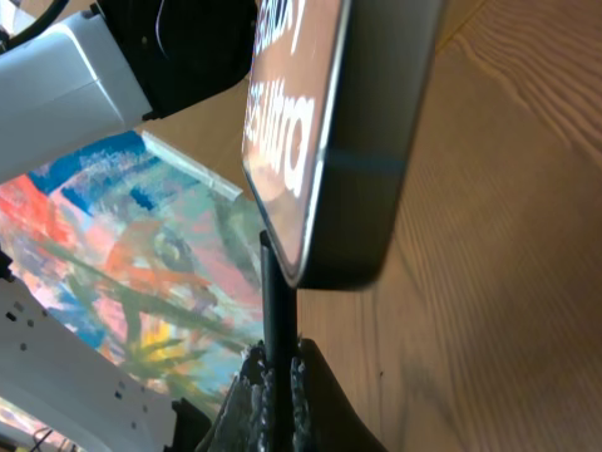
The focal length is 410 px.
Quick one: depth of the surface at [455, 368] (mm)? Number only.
351
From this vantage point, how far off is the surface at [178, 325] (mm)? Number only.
1189
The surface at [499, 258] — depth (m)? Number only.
0.371
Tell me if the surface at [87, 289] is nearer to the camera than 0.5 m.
no
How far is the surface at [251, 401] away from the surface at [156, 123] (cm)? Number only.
82.0
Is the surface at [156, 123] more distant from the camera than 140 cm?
no
